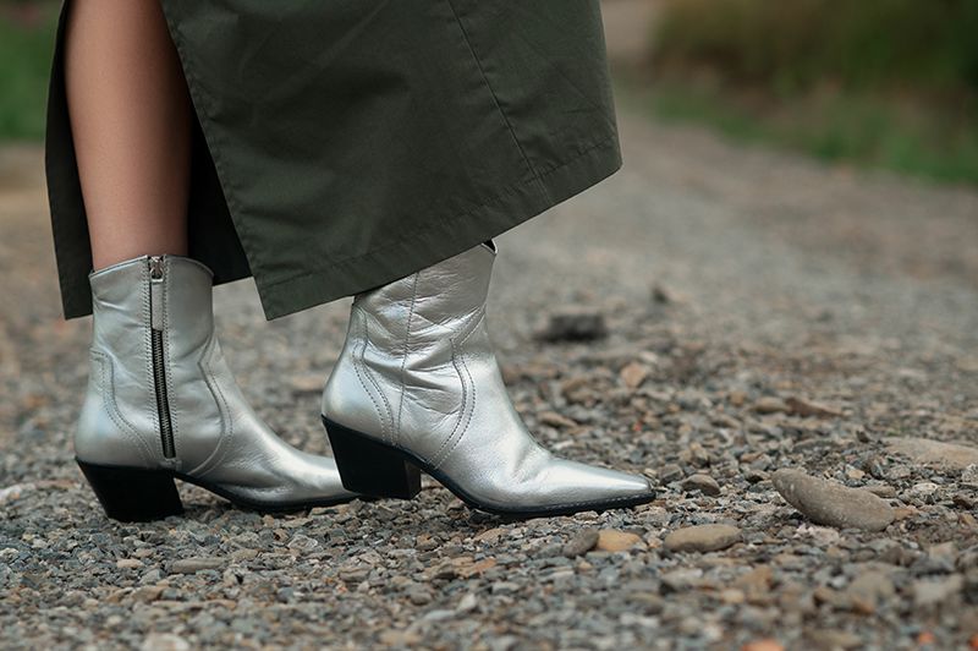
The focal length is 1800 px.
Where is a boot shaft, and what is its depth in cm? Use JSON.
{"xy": [150, 366], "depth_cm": 141.4}
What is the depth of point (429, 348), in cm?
136.6
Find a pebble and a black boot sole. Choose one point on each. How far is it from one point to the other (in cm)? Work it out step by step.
Pebble: at (833, 502), depth ≈ 133.0 cm
Black boot sole: at (407, 468), depth ≈ 139.7 cm
Difference across the image ≈ 31.8 cm
Depth difference = 139.7 - 133.0 = 6.7 cm
Total distance = √(difference across the image² + depth difference²) = √(31.8² + 6.7²) = 32.5 cm
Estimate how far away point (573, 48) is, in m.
1.32
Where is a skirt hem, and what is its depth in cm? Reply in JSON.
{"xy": [443, 236], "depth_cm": 130.8}
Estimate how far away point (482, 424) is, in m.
1.38
